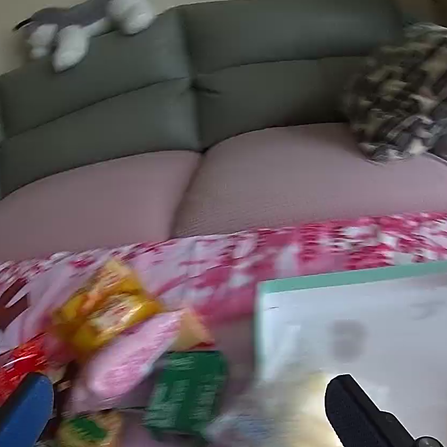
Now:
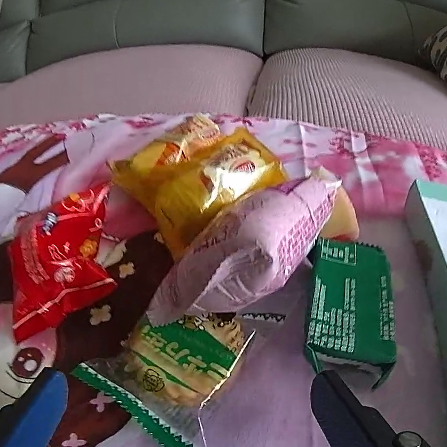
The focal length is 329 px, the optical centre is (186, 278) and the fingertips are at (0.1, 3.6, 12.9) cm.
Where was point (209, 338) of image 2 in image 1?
[96, 424]
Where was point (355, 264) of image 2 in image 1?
[193, 368]
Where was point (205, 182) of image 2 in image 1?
[93, 329]
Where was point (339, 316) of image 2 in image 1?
[169, 406]
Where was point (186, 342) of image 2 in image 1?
[86, 427]
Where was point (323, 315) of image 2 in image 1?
[158, 406]
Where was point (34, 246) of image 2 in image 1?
[3, 379]
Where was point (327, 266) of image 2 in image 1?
[170, 373]
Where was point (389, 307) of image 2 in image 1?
[201, 397]
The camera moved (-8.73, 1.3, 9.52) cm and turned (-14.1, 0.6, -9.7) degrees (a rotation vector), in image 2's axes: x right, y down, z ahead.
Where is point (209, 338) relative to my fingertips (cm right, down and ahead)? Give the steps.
In image 1: (96, 424)
Lens distortion: too large to triangulate
Estimated depth ~ 13.4 cm
Right of the camera = (x - centre x) * depth / focal length = (209 - 186) * 13.4 / 329 = 0.9 cm
Down from the camera = (y - centre y) * depth / focal length = (338 - 278) * 13.4 / 329 = 2.4 cm
Offset = (right, down, depth) - fingertips = (0.9, 2.4, 13.4) - (0.1, 3.6, 12.9) = (0.8, -1.2, 0.5) cm
Is that point where the fingertips would close? maybe
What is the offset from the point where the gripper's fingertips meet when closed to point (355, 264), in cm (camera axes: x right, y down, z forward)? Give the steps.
In image 1: (193, 368)
Lens distortion: too large to triangulate
Estimated depth ~ 14.4 cm
Right of the camera ~ 8.2 cm
Down from the camera ~ -0.7 cm
Offset = (right, down, depth) - fingertips = (8.2, -0.7, 14.4) - (0.1, 3.6, 12.9) = (8.1, -4.3, 1.5) cm
Is that point where the fingertips would close? no
